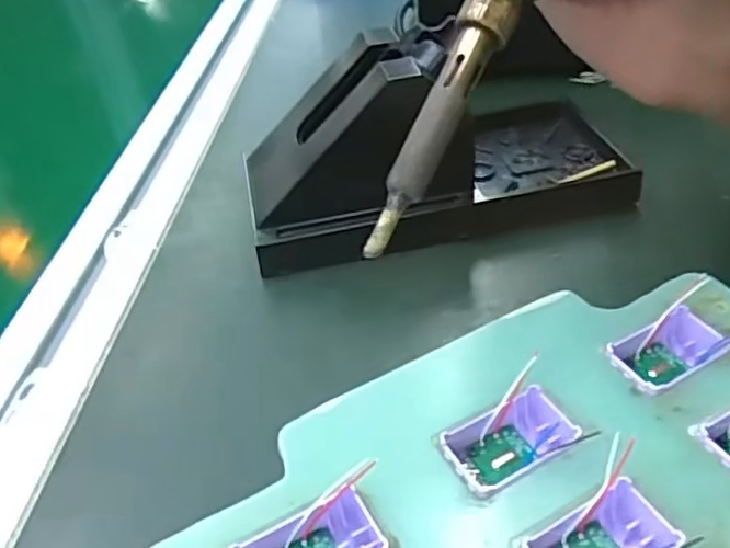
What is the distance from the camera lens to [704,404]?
6.99 inches

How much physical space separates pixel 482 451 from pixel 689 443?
51 millimetres

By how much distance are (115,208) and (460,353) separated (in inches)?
7.65

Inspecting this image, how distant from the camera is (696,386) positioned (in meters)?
0.182

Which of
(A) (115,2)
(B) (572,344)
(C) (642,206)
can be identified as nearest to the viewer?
(B) (572,344)

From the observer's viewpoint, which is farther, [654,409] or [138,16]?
[138,16]

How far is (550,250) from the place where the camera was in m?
0.283

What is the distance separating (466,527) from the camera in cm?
15.8

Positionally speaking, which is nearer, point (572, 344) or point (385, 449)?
point (385, 449)

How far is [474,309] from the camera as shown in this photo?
0.946 ft

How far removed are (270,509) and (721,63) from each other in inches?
6.99

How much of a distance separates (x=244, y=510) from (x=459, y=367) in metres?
0.067

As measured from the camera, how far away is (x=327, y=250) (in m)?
0.271

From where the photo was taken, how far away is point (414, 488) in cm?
16.7

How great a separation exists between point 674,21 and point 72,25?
3.362 ft

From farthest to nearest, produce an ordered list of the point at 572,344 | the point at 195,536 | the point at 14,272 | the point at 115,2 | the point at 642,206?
1. the point at 14,272
2. the point at 115,2
3. the point at 642,206
4. the point at 572,344
5. the point at 195,536

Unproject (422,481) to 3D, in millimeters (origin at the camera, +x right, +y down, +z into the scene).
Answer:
(14, 49, 168)

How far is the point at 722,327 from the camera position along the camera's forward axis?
7.73 inches

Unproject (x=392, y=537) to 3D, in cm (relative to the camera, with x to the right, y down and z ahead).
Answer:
(0.6, 5.8, 15.7)

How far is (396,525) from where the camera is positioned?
160 mm

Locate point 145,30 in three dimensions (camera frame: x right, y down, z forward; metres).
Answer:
(-0.326, -0.364, 1.040)

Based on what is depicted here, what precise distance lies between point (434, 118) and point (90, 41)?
1.044 meters

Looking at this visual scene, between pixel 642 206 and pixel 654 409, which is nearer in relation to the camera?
pixel 654 409
